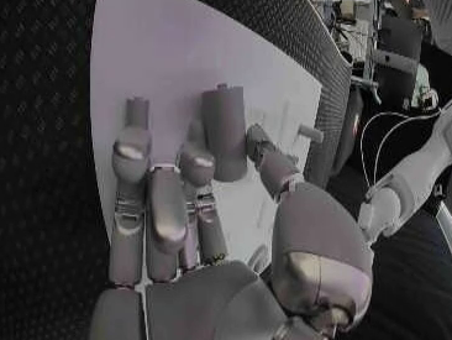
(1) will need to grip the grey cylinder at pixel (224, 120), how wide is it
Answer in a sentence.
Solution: Width-wise, the grey cylinder at pixel (224, 120) comes in at 3.2 cm.
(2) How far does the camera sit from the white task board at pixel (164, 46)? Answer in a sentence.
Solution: The photo places the white task board at pixel (164, 46) at a depth of 10.1 cm.
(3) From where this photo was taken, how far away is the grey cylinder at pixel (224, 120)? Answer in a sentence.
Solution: Measured from the camera, the grey cylinder at pixel (224, 120) is 12.4 cm away.
